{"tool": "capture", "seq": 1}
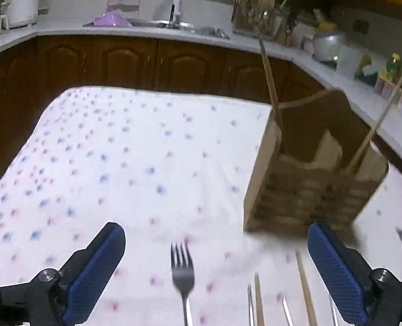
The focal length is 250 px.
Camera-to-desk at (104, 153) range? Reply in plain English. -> From the viewpoint of this photo, the desk at (104, 153) is 37.9 cm away.
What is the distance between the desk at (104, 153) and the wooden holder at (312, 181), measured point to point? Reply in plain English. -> Taking depth into account, the desk at (104, 153) and the wooden holder at (312, 181) are 30.3 cm apart.
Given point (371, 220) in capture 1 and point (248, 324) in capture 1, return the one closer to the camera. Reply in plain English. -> For point (371, 220) in capture 1 versus point (248, 324) in capture 1, closer to the camera is point (248, 324) in capture 1.
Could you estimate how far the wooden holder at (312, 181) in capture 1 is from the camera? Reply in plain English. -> The wooden holder at (312, 181) in capture 1 appears at a camera distance of 24.8 cm.
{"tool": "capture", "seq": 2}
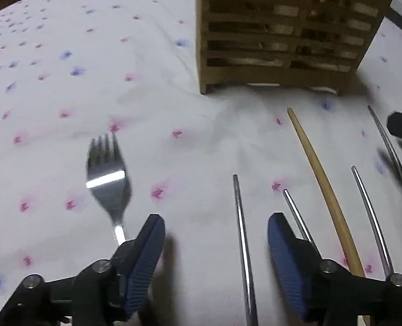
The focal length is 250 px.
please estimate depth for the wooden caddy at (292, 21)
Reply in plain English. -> The z-distance from the camera to the wooden caddy at (292, 21) is 14.6 cm.
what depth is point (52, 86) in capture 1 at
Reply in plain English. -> The z-distance from the camera to point (52, 86) in capture 1 is 121.6 cm.
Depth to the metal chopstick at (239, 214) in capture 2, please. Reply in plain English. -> The range from the camera to the metal chopstick at (239, 214) in capture 2 is 14.6 cm.
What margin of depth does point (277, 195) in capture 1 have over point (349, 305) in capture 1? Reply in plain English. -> Taking point (349, 305) in capture 1 as the reference, point (277, 195) in capture 1 is farther away by 20.2 cm.
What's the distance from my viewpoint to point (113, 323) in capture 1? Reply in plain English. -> Along the camera's viewing axis, point (113, 323) in capture 1 is 18.7 cm out.
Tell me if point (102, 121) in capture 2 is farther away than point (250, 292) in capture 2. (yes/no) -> yes
